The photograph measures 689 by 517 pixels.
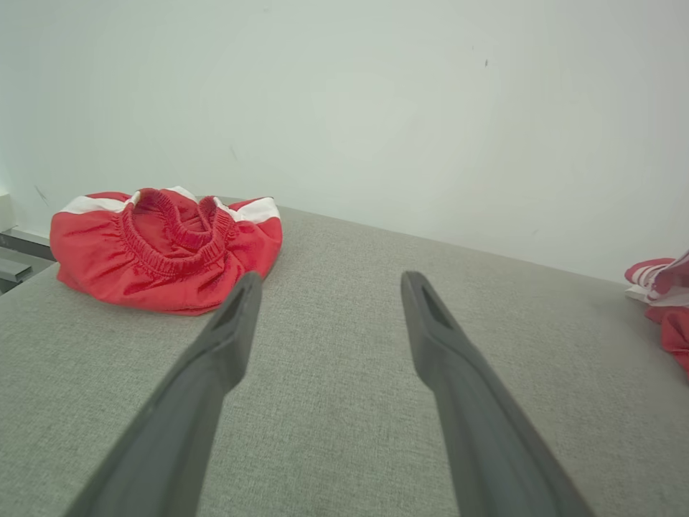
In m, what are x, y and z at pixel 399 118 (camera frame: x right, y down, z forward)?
(0.093, -0.235, 0.595)

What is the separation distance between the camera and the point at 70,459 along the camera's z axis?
165 millimetres

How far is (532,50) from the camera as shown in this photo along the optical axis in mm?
537

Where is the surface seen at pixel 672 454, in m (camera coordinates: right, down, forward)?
(0.226, 0.135, 0.229)

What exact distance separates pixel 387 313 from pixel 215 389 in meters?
0.239

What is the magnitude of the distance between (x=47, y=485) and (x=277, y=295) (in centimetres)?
19.1

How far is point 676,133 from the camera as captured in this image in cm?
55.5

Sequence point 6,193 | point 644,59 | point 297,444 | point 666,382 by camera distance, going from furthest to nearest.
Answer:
point 6,193, point 644,59, point 666,382, point 297,444

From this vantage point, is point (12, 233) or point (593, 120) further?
point (12, 233)

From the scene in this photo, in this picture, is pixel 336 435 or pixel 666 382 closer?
pixel 336 435

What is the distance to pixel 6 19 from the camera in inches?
23.43

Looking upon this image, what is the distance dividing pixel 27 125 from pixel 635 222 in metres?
1.185

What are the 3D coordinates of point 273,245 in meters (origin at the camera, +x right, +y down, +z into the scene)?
(-0.067, -0.013, 0.324)

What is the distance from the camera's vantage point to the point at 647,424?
9.75 inches

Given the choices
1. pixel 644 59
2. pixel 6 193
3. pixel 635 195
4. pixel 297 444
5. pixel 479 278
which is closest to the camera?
pixel 297 444

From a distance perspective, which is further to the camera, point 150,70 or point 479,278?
point 150,70

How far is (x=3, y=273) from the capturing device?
2.102ft

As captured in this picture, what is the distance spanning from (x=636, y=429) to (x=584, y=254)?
0.481m

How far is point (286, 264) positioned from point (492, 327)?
7.98 inches

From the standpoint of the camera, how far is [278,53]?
0.577 m

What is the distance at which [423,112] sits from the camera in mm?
587

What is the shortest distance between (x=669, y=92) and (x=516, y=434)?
28.63 inches

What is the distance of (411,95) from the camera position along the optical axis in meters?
0.579
